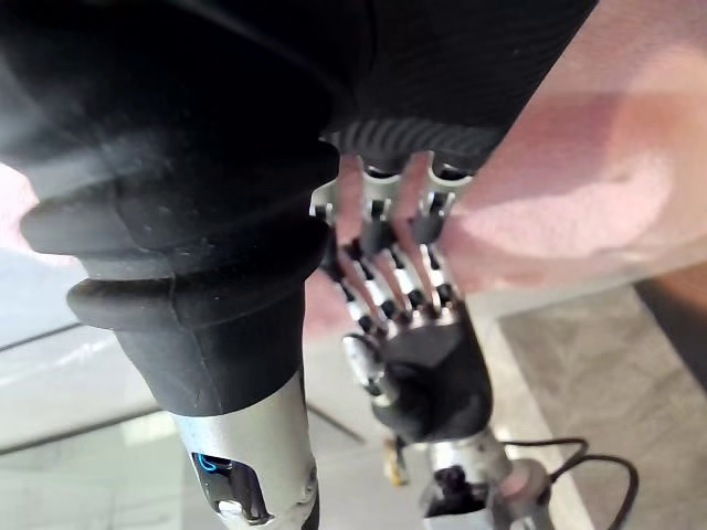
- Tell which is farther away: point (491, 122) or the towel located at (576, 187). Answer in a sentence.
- Of point (491, 122) and the towel located at (576, 187), the one farther from the camera is the towel located at (576, 187).
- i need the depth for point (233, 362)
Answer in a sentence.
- The picture puts point (233, 362) at a depth of 2.7 in.
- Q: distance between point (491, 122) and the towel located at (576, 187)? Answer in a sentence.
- Point (491, 122) and the towel located at (576, 187) sit about 8.2 in from each other.
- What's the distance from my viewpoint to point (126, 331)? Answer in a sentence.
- From the lens, point (126, 331) is about 2.3 in away.
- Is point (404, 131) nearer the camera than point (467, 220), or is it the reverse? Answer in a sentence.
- In this photo, of point (404, 131) and point (467, 220), the one closer to the camera is point (404, 131).
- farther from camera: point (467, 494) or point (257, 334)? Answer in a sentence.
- Depth comparison of point (467, 494) and point (257, 334): the farther is point (467, 494).
